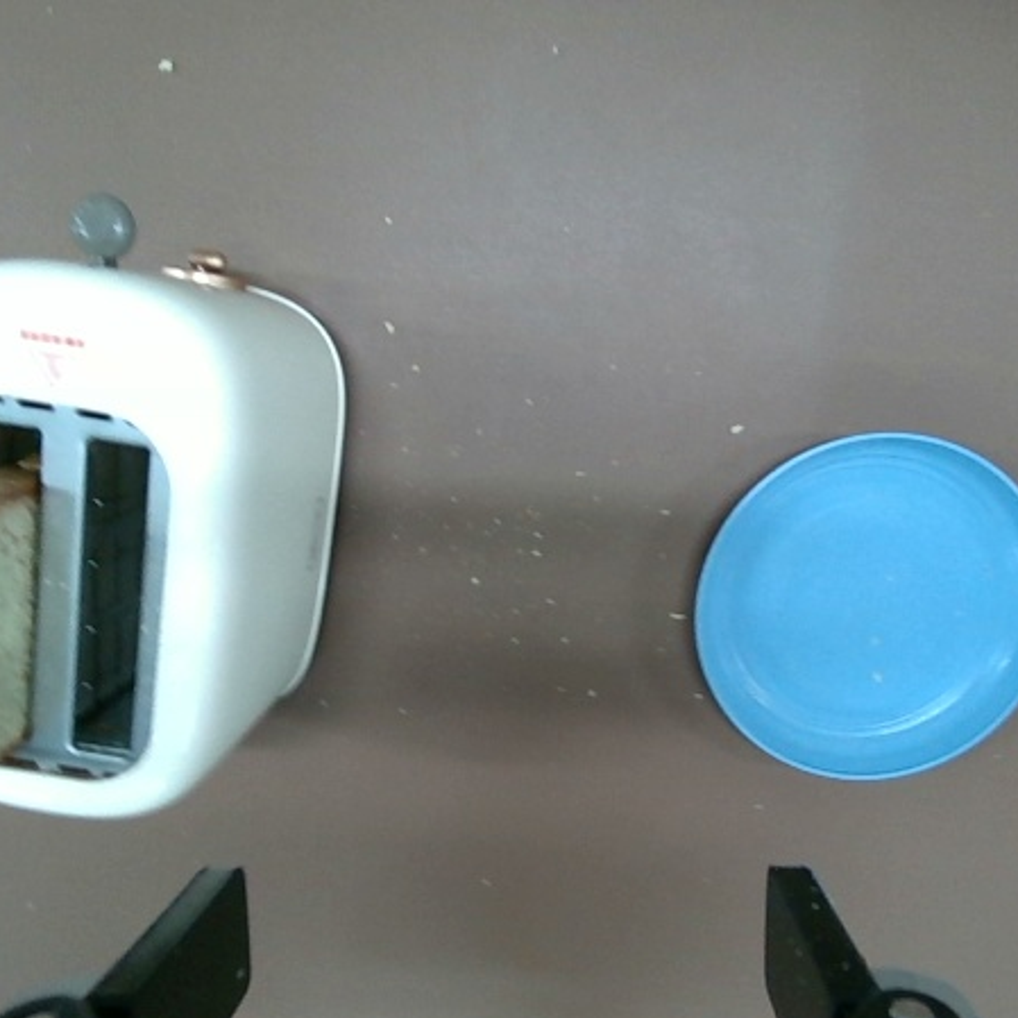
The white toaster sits 34.0 cm from the camera.
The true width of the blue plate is 19.8 cm.
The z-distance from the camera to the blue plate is 49.7 cm.
